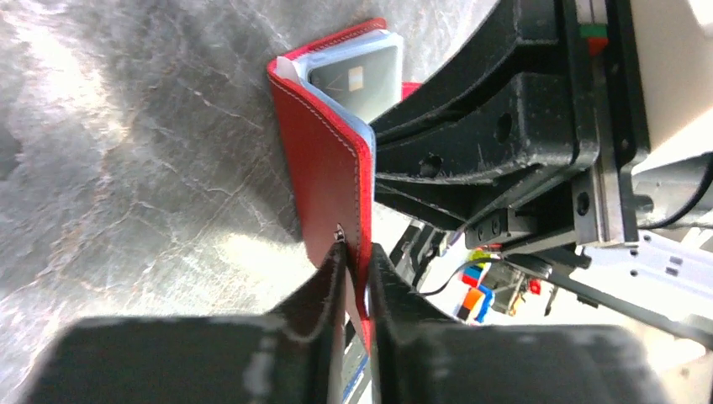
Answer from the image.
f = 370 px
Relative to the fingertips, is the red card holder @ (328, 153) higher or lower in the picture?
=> Higher
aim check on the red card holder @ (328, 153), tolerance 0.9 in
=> No
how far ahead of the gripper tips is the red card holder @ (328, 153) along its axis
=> 0.3 in
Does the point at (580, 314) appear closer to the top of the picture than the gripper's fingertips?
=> No
